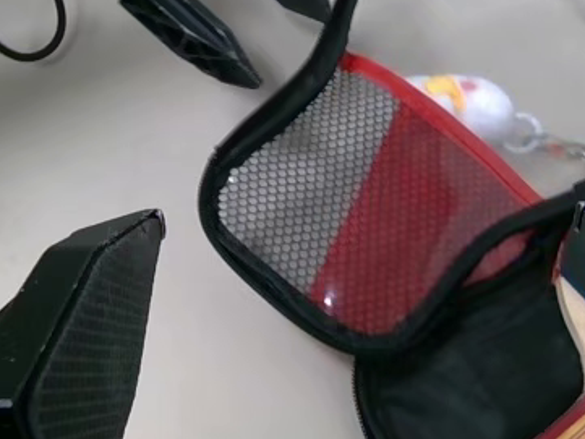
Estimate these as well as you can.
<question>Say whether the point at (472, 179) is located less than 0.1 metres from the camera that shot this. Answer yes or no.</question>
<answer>No.</answer>
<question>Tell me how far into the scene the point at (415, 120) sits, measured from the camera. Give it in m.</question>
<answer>The camera is 0.301 metres from the point at (415, 120).</answer>
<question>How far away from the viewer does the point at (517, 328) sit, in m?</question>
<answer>It's roughly 0.271 metres from the lens.</answer>
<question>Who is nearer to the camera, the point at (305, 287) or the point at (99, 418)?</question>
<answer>Looks like the point at (99, 418).</answer>
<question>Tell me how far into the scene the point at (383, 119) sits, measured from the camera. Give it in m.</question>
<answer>Its depth is about 0.304 metres.</answer>
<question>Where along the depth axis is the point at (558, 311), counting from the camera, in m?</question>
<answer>About 0.276 metres from the camera.</answer>
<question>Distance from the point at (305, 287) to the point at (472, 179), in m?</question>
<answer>Close to 0.095 metres.</answer>
